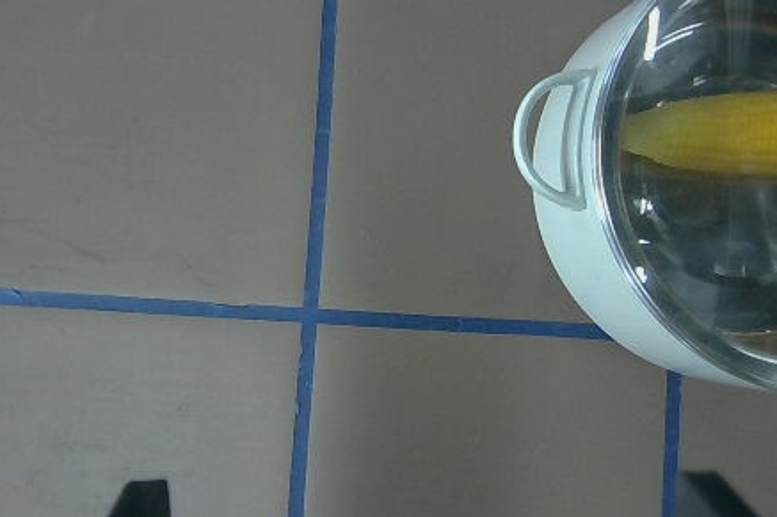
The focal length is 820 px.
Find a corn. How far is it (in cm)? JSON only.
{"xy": [728, 134], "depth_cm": 46.2}
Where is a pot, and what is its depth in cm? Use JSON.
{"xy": [715, 166], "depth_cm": 47.4}
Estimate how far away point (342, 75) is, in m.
0.548
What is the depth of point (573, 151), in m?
0.431
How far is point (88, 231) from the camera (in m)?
0.536
